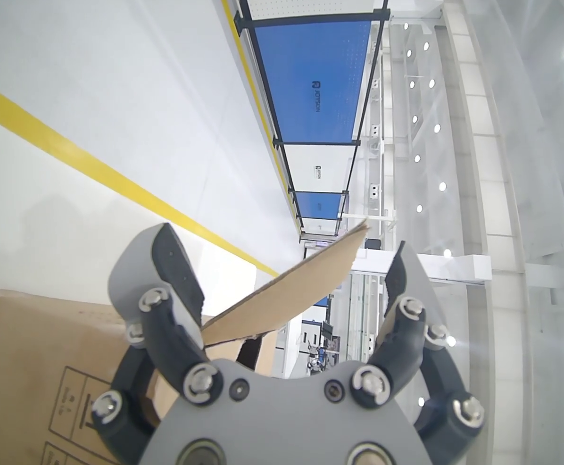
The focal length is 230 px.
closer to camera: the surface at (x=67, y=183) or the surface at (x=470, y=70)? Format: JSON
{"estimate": "surface at (x=67, y=183)"}
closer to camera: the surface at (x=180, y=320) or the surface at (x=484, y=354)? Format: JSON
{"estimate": "surface at (x=180, y=320)"}
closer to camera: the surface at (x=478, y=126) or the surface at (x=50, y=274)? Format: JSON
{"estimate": "surface at (x=50, y=274)"}
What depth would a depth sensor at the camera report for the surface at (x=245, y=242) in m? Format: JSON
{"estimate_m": 2.46}
